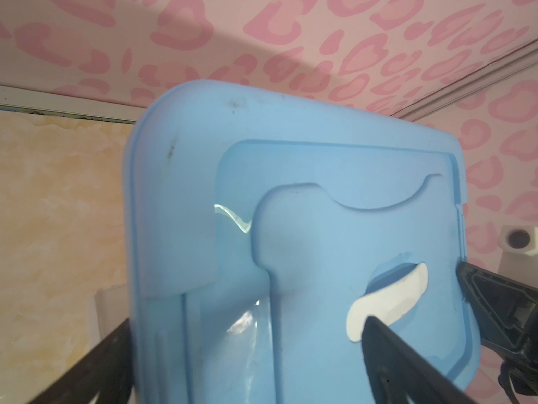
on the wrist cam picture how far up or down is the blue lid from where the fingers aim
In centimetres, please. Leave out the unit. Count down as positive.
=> -4
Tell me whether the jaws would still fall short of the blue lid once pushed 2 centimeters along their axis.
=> Yes
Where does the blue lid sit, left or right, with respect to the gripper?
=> right
